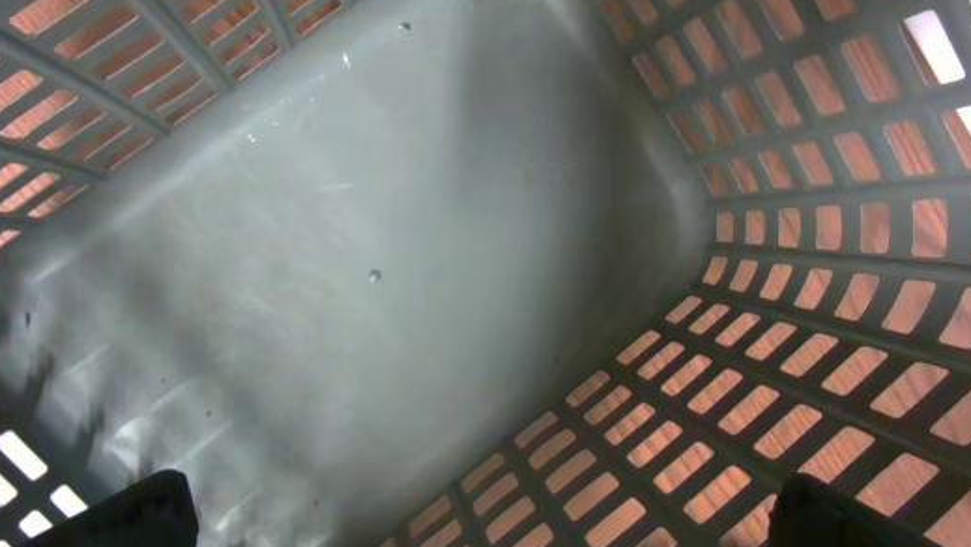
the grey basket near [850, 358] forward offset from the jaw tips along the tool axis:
14.0cm
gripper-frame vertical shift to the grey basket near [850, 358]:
down: 6.2cm
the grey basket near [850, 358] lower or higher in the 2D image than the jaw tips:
higher
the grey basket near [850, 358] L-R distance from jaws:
right: 15.3cm
